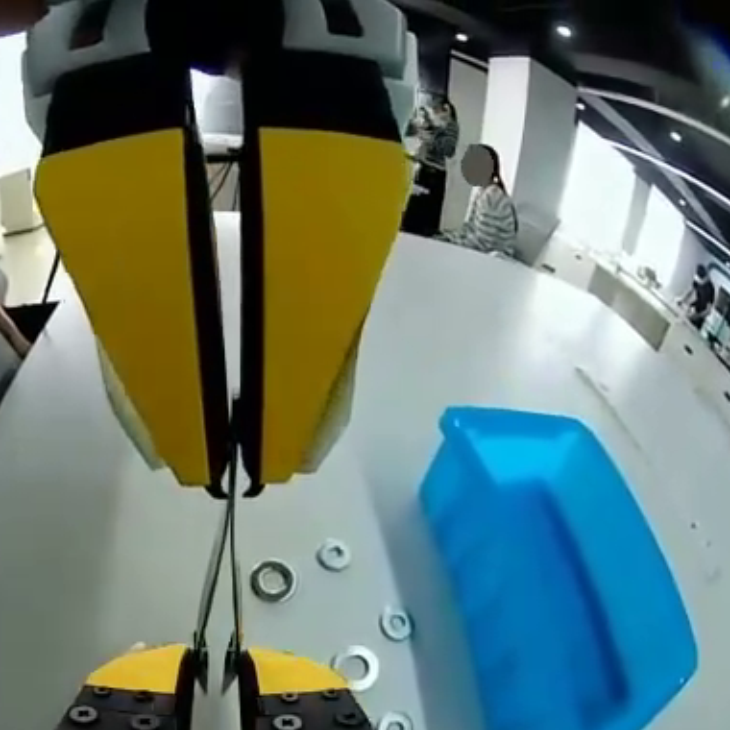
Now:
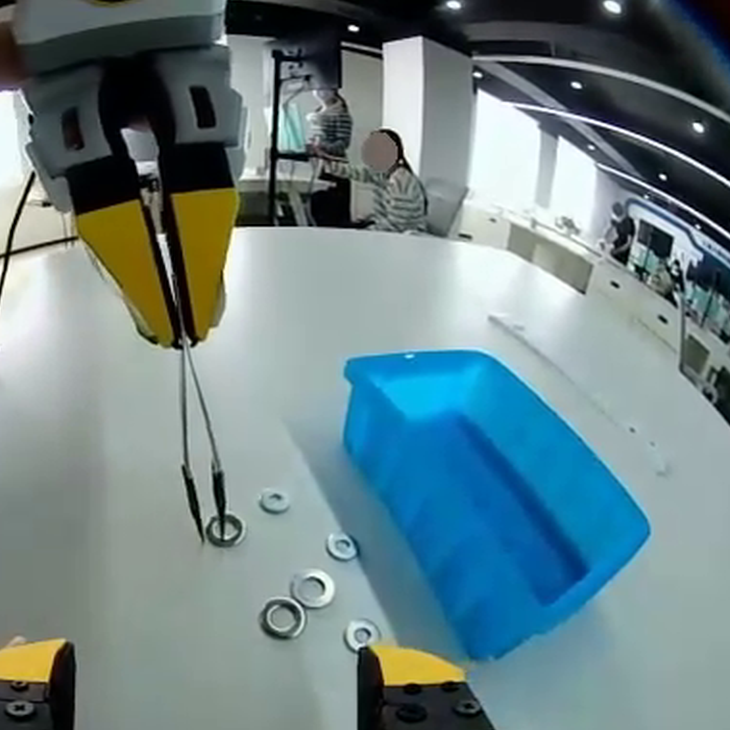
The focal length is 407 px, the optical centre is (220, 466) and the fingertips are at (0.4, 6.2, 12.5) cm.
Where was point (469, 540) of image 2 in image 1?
[529, 640]
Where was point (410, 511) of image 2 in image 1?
[475, 594]
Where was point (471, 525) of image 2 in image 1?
[535, 622]
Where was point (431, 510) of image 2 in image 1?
[497, 596]
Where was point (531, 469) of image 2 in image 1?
[600, 562]
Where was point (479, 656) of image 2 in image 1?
out of view
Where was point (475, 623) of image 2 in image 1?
out of view
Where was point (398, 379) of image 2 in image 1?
[493, 437]
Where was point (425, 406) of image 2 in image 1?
[513, 471]
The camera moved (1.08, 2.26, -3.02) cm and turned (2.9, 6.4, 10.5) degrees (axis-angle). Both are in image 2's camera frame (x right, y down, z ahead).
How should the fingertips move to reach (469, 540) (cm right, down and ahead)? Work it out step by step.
Same point in image 1: (529, 640)
Lens distortion: too large to triangulate
Depth ≈ 13.5 cm
Right of the camera ≈ 9.7 cm
Down from the camera ≈ 2.9 cm
From the fingertips = (right, down, depth) − fingertips = (9.7, 2.9, 13.5) − (0.4, 6.2, 12.5) = (9.3, -3.3, 1.0) cm
Between the fingers? no
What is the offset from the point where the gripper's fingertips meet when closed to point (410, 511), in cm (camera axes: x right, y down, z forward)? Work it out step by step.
Same point in image 1: (475, 594)
Lens distortion: too large to triangulate
Depth ≈ 17.7 cm
Right of the camera ≈ 9.0 cm
Down from the camera ≈ 2.2 cm
From the fingertips = (right, down, depth) − fingertips = (9.0, 2.2, 17.7) − (0.4, 6.2, 12.5) = (8.6, -4.0, 5.2) cm
Between the fingers? no
